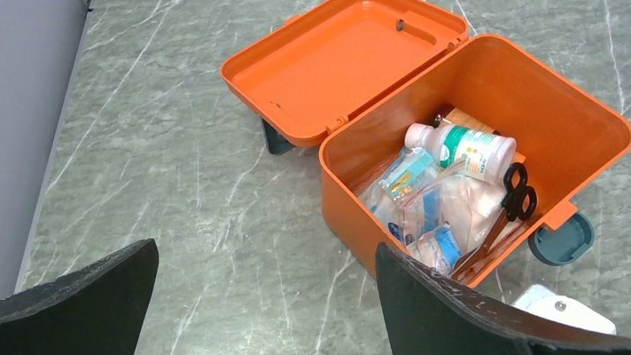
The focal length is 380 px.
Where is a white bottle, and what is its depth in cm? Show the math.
Pixel: (452, 142)
Endpoints: (405, 136), (510, 162)
Size in the image = √((510 - 405)² + (162 - 136)²) = 108 px
Actual size ≈ 10.2 cm
Distance = focal length · actual size / size in the image = 380 · 10.2 / 108 = 35.9 cm
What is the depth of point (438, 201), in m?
0.341
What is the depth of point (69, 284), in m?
0.096
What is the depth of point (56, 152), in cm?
48.8
